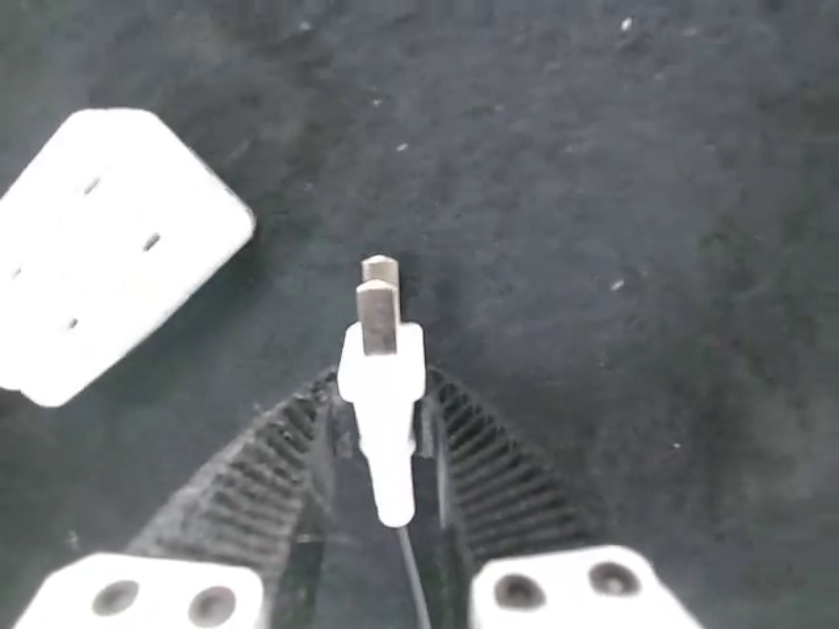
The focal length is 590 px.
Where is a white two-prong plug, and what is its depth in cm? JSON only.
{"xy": [382, 452], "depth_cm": 11.5}
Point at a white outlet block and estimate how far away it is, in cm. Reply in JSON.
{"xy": [112, 256], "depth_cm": 9.4}
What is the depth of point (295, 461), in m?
0.10
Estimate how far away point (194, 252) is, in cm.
9.3
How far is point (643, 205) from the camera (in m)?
0.11
